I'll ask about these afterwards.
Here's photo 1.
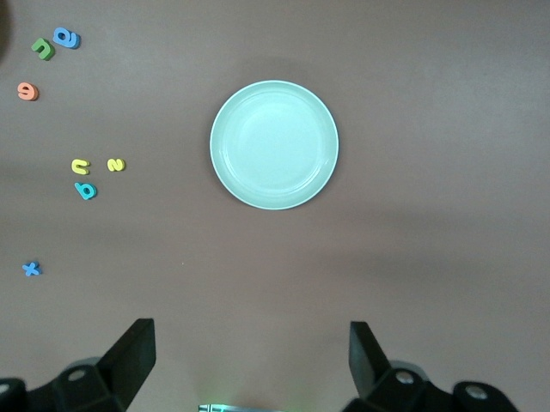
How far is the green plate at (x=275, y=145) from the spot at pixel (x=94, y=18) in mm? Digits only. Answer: 331
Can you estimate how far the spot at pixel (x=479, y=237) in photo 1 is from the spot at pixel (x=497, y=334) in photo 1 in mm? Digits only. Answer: 201
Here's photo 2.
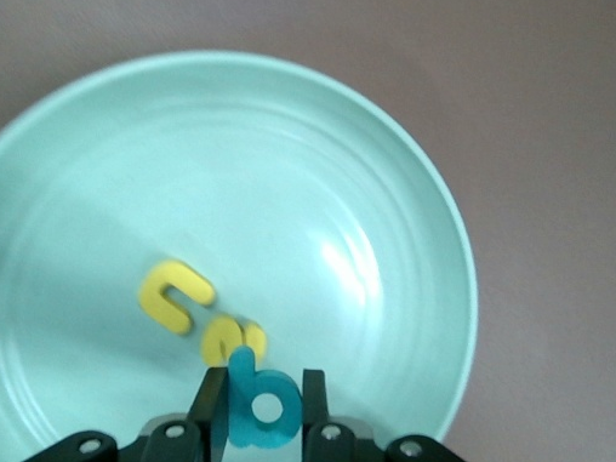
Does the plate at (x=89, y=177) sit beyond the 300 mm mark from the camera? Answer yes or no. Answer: no
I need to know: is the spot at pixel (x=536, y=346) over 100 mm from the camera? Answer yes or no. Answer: yes
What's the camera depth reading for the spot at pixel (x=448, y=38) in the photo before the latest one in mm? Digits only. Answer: 497
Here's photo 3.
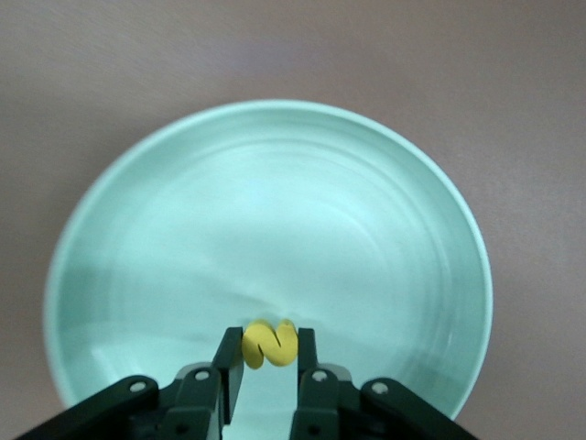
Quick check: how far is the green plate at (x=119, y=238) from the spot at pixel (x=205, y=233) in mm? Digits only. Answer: 38
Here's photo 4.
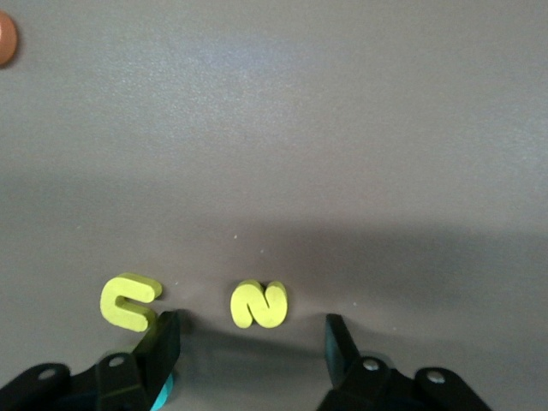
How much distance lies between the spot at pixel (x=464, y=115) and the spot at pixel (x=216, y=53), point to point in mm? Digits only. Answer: 108
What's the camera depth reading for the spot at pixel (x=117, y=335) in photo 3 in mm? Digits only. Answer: 167
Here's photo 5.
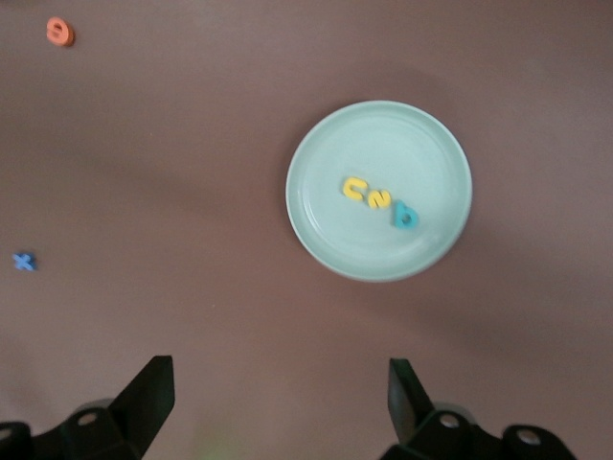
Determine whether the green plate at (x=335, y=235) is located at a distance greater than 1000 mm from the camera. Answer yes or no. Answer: no
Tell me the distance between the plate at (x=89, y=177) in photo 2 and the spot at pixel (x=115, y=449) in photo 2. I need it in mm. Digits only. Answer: 94
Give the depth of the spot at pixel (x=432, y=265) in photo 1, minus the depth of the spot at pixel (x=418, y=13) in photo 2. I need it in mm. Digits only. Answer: 386
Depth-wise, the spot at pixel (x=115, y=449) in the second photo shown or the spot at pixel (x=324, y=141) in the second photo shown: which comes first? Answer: spot at pixel (x=115, y=449) in the second photo shown
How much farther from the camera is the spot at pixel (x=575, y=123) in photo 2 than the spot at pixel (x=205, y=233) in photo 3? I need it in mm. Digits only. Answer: 57
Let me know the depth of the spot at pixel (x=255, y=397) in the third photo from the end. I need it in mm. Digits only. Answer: 187
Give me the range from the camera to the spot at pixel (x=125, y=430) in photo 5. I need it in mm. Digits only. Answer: 112
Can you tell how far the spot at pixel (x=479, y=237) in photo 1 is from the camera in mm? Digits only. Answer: 572
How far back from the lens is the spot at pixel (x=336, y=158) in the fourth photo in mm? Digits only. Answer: 143
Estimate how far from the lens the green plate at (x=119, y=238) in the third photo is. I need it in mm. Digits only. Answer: 157
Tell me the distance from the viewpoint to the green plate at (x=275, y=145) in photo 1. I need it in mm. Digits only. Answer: 535
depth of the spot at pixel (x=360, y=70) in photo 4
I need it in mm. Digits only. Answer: 139
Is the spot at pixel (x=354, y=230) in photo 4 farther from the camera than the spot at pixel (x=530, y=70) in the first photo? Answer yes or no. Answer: no
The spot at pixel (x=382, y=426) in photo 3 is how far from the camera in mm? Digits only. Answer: 101
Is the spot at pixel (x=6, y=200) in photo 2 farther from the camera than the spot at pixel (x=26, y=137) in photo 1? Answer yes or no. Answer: no
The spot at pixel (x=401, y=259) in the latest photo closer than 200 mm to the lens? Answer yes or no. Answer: no
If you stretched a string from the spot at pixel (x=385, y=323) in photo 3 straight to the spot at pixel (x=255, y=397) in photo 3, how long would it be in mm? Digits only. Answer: 79
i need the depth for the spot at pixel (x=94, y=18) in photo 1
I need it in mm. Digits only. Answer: 496
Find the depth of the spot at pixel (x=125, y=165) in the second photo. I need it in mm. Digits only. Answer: 169
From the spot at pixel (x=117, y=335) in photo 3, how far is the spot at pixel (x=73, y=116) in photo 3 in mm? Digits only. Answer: 103
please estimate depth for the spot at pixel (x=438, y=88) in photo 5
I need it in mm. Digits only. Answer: 387
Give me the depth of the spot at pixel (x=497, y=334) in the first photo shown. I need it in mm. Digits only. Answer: 616
